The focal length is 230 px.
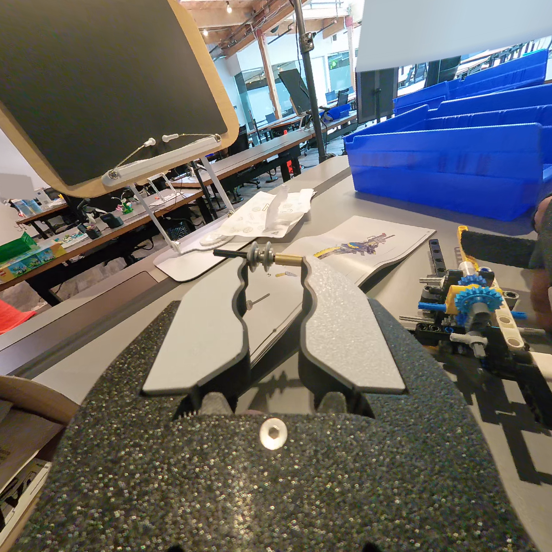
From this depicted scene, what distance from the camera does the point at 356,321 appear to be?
0.273 ft

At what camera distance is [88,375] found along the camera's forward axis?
9.81 inches

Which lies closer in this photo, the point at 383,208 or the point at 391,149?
the point at 391,149

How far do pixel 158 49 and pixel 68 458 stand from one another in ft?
1.78

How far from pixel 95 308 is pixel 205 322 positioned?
0.39 metres

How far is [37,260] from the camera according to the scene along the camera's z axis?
1144 millimetres

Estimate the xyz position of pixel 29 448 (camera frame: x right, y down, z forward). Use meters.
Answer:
(-0.182, 0.127, 0.171)

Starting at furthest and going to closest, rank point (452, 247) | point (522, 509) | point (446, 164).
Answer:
1. point (446, 164)
2. point (452, 247)
3. point (522, 509)

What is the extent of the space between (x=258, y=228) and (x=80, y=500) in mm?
403

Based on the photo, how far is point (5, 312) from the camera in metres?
2.26

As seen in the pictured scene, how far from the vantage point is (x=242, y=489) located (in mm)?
42

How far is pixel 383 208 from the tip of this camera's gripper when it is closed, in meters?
0.32

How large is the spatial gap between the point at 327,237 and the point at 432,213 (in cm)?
15.2

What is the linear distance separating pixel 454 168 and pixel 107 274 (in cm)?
334.4

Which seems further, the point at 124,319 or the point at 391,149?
the point at 391,149

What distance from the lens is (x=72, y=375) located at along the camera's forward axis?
10.12 inches

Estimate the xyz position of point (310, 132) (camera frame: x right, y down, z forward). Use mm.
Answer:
(336, -1417, 2284)

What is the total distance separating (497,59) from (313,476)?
6.07m

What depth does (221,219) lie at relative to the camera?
559mm

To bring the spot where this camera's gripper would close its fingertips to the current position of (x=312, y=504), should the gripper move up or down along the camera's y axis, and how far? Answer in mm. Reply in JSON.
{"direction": "down", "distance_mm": 50}

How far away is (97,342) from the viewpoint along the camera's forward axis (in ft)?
0.96

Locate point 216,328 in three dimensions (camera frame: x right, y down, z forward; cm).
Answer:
(-2.1, 1.8, 8.0)

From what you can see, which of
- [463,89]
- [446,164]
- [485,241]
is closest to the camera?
[485,241]

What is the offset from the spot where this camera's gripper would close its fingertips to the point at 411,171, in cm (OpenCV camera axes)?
(20.1, -14.4, 19.7)

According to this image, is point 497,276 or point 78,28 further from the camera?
point 78,28

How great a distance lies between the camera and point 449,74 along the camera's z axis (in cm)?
166.4

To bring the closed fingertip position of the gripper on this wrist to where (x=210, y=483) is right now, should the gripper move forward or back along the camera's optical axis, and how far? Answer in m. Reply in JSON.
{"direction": "back", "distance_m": 0.101}
